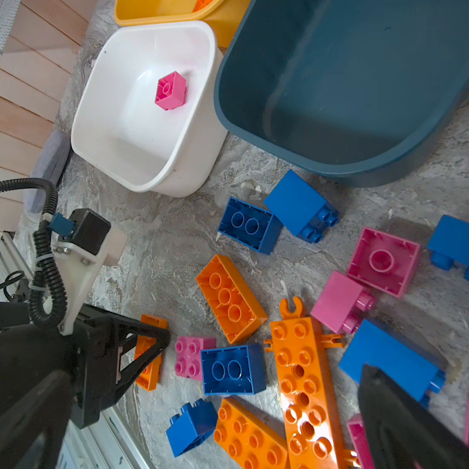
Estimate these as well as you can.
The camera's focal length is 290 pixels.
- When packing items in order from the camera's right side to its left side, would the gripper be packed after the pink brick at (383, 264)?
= yes
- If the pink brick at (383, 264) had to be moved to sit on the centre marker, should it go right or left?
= left
